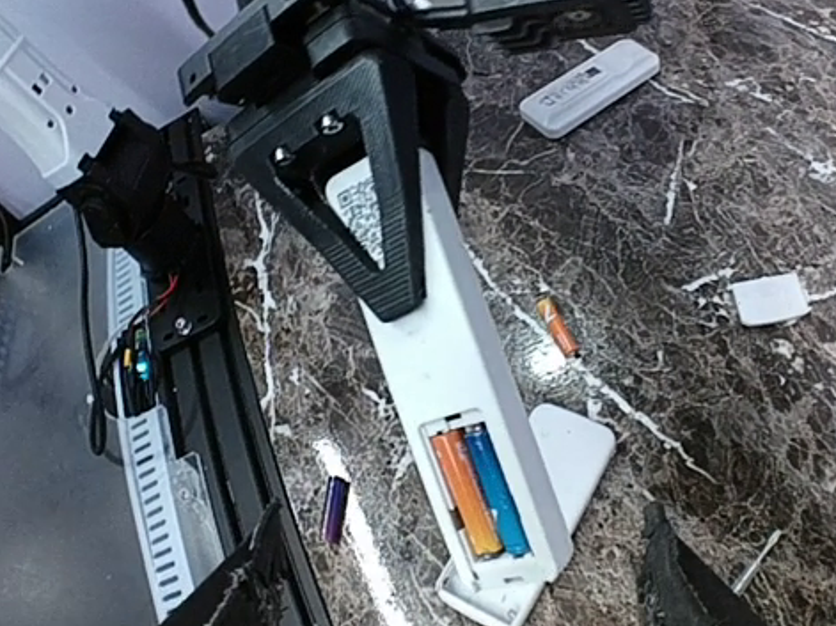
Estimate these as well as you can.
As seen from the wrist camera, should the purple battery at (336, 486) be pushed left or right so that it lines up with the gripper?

right

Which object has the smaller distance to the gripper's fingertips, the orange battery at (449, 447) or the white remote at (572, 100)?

orange battery

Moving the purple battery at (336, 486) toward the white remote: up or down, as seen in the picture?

up

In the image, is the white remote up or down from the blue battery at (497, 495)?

up

